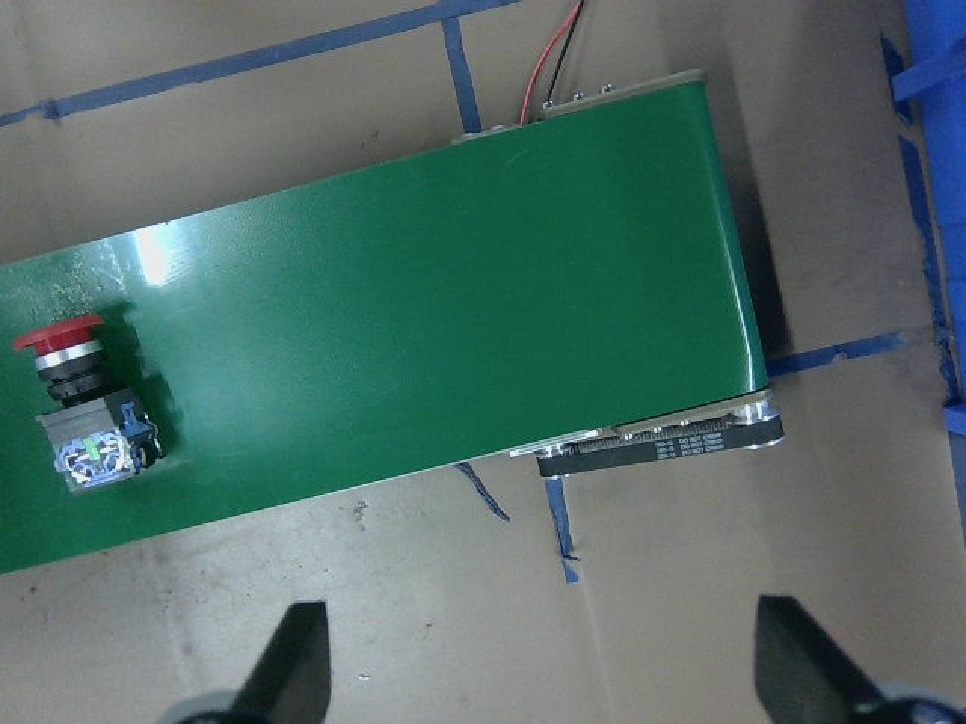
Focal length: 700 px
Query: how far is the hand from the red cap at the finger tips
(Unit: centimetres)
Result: 28.0
